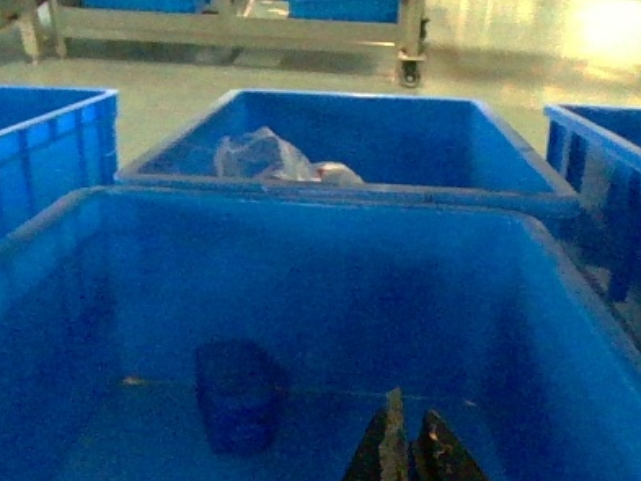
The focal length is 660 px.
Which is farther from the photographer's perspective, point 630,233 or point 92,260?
point 630,233

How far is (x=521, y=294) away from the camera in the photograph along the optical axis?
41.2 centimetres

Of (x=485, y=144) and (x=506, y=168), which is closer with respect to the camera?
(x=506, y=168)

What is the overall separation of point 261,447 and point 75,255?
17.7 centimetres

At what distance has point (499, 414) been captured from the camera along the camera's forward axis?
0.432 m

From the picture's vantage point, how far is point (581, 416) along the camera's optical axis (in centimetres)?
29.5

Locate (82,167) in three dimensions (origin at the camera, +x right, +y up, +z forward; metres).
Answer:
(-0.295, 0.090, 0.841)

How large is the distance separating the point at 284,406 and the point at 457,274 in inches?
6.32

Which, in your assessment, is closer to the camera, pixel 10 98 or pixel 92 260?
pixel 92 260

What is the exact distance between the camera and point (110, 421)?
468mm

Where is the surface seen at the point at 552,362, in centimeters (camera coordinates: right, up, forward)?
(12.3, -6.5, 34.1)

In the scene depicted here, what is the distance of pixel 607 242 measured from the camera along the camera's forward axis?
0.672 metres

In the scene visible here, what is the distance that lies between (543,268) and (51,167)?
0.585 metres

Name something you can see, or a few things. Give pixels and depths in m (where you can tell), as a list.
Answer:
- large blue bin (12, 291): 0.364 m
- clear plastic bag (273, 155)

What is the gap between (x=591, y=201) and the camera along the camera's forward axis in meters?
0.725

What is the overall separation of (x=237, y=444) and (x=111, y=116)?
634 millimetres

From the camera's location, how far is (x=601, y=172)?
0.697 metres

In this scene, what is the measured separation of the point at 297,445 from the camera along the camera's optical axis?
1.470 feet
